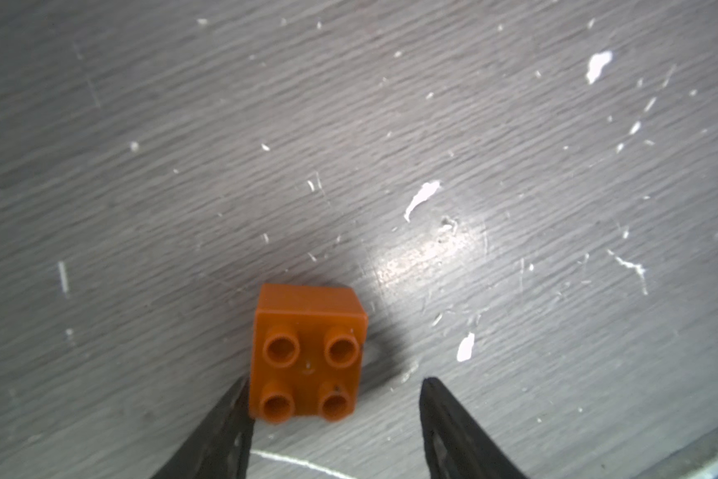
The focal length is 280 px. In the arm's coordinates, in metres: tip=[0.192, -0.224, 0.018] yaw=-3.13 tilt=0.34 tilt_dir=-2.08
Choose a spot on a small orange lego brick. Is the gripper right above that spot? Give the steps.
Small orange lego brick: pixel (309, 352)
Spot straight below the gripper: (328, 381)
Offset right in the image ≈ -0.009 m
Offset up in the image ≈ 0.025 m
Image right, in the arm's axes = (cos(yaw), sin(yaw)) = (cos(-3.13), sin(-3.13)) = (-1.000, -0.012)
Image up, in the arm's axes = (-sin(yaw), cos(yaw)) = (0.012, -1.000)
Move = offset right × image right + offset up × image up = -0.009 × (-1.000, -0.012) + 0.025 × (0.012, -1.000) = (0.009, -0.025) m
Goal = tip + move = (0.192, -0.224) + (0.009, -0.025) = (0.201, -0.249) m
Distance to move = √(0.009² + (-0.025)²) = 0.027 m
Lined up (within 0.02 m)? 0.027 ≥ 0.02, so no
